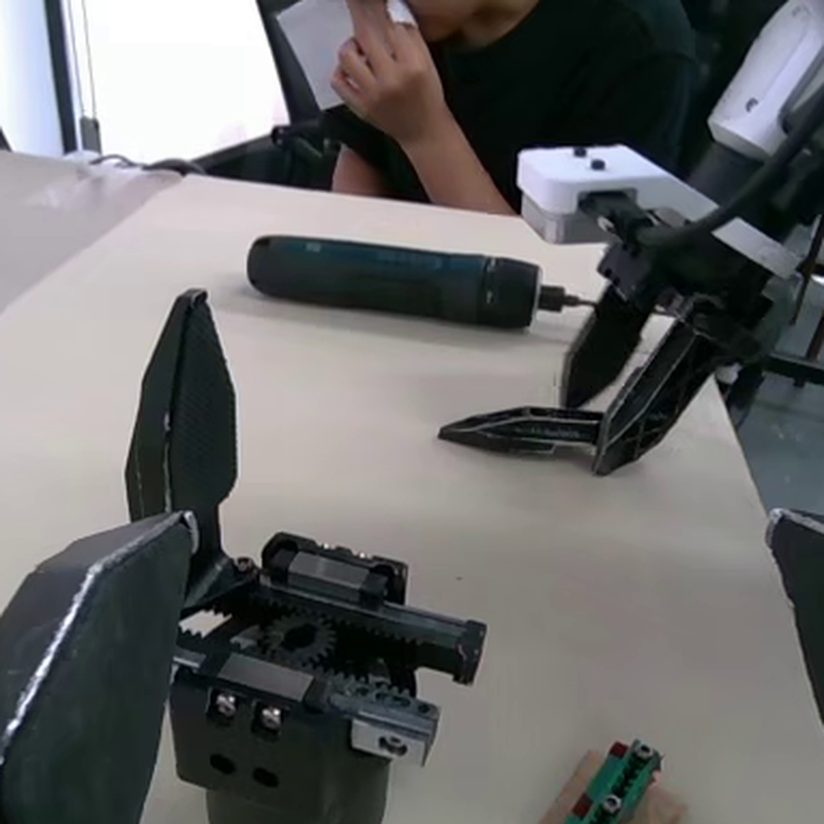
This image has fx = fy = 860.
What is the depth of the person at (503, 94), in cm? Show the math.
Physical span ≈ 35.3 cm
Endpoints: (340, 94), (687, 94)
Span in the image = 687 - 340 = 347 px
Depth = focal length * physical span / span in the image = 860 * 35.3 / 347 = 87.5 cm
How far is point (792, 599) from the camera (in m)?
0.098
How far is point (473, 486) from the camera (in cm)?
35.8
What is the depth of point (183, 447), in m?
0.174
